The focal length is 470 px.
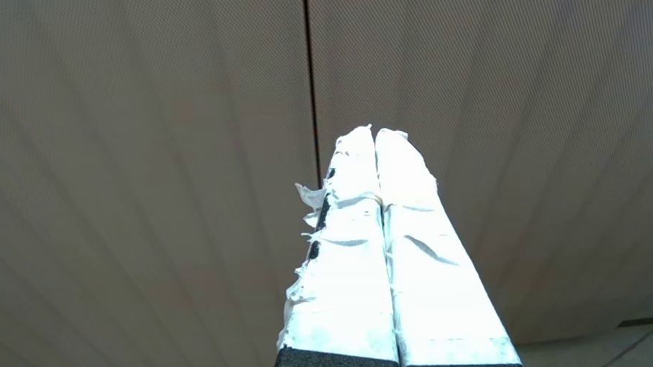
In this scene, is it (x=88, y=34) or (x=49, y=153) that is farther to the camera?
(x=49, y=153)

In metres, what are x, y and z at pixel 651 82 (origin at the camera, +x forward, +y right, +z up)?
(0.323, 0.227, 0.070)

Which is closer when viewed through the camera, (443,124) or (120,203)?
(443,124)

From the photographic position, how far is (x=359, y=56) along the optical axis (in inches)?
11.18

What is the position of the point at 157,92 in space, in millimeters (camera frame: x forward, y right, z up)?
(294, -104, 56)

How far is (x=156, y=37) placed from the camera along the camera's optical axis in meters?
0.264

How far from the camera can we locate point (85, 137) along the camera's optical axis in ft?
1.044

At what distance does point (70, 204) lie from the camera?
1.212 feet

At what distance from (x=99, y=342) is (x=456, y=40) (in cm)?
53.4

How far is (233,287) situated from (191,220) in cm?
12.5

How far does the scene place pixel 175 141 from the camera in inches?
12.85

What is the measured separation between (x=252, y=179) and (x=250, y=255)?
11.2 centimetres

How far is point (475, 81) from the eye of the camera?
307 millimetres

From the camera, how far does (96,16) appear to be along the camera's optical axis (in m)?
0.252

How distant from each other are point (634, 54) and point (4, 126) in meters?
0.410

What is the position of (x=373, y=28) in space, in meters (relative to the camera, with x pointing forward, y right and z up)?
(0.270, 0.027, 0.089)

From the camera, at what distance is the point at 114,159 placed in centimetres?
33.6

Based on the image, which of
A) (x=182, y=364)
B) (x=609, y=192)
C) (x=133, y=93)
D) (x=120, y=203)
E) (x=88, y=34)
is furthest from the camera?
(x=182, y=364)

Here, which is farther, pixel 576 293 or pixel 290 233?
pixel 576 293

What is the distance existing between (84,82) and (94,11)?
0.051m

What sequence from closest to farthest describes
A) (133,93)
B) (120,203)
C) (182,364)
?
(133,93)
(120,203)
(182,364)

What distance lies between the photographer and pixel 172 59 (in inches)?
10.86

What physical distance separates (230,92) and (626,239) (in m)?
0.444
